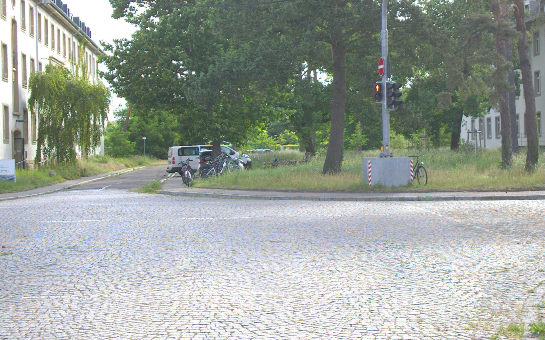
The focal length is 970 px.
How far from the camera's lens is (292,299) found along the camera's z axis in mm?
9677

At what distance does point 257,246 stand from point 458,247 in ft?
9.92

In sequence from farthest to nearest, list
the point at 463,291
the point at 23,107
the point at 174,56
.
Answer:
the point at 23,107
the point at 174,56
the point at 463,291

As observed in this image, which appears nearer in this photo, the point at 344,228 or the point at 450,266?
the point at 450,266

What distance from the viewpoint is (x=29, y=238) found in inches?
671

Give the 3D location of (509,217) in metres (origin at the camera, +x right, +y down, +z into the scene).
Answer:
(4.95, 1.05, 20.18)

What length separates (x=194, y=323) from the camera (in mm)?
8360

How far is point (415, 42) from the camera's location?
39.2 metres

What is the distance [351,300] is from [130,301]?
2.19 m

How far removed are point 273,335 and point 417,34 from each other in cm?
2659

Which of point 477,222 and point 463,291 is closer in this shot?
point 463,291

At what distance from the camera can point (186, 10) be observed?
48232 millimetres

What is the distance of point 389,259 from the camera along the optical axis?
13.1m

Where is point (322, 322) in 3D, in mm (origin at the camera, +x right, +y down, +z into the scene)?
(448, 1349, 8433)

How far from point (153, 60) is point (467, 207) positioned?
30747 mm

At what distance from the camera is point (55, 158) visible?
60321 mm

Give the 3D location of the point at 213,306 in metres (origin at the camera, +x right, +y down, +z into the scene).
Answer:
(-0.54, 1.32, 9.15)

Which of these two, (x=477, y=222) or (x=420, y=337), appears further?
(x=477, y=222)

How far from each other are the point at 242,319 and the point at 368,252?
5.56m

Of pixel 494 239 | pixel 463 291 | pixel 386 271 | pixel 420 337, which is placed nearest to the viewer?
pixel 420 337

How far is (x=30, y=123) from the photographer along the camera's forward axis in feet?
196

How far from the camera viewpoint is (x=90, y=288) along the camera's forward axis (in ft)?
34.7

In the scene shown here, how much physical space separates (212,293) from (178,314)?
1.25 m
